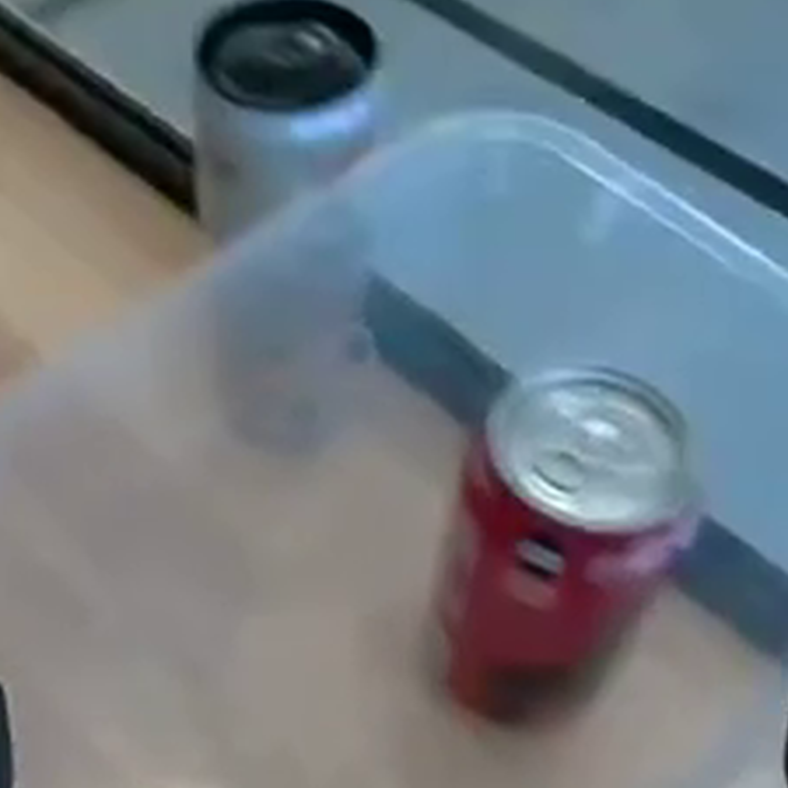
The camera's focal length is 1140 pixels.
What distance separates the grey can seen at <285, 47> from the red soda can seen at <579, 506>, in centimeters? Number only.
16.6

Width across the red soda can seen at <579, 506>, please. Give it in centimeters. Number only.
5.9

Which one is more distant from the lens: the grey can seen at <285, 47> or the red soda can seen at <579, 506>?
grey can

